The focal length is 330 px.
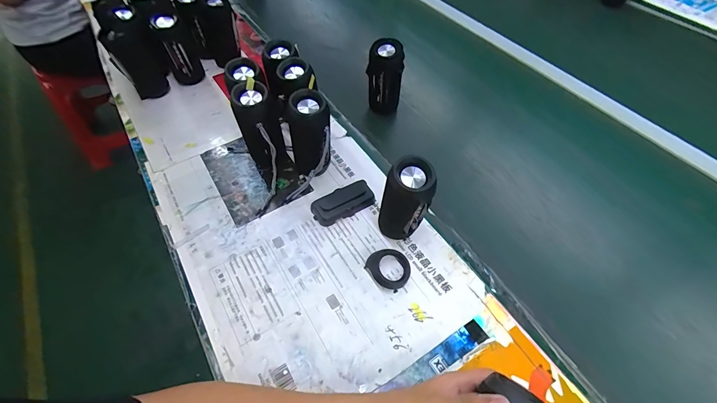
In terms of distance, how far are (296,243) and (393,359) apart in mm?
225

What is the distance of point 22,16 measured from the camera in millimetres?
1222

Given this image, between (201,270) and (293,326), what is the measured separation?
0.573 ft

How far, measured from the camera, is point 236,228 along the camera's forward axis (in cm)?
55.7

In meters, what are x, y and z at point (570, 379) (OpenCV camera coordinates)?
(0.268, 0.225, 0.422)

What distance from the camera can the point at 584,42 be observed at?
1.332m

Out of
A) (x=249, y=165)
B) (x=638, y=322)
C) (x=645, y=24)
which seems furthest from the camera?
(x=645, y=24)

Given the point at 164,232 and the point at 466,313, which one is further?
the point at 164,232

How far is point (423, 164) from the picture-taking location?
0.433 metres

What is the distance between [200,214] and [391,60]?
0.448 meters

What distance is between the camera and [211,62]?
82.6 centimetres

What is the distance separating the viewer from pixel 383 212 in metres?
0.513

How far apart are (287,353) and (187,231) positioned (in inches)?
10.60

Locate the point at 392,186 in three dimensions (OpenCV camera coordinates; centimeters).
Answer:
(4.6, -2.1, 46.1)

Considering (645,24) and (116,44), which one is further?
(645,24)

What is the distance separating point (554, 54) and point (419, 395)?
5.067ft

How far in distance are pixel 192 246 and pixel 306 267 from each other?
0.630 feet

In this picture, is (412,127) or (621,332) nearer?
(621,332)

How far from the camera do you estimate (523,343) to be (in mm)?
443

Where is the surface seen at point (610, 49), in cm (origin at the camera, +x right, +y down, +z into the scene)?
(95.5, -57.9, 126.6)

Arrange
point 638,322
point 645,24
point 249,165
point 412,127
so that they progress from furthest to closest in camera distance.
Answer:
1. point 645,24
2. point 412,127
3. point 249,165
4. point 638,322

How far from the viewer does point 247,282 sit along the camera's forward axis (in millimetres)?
501

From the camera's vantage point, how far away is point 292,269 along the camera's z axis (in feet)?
1.686
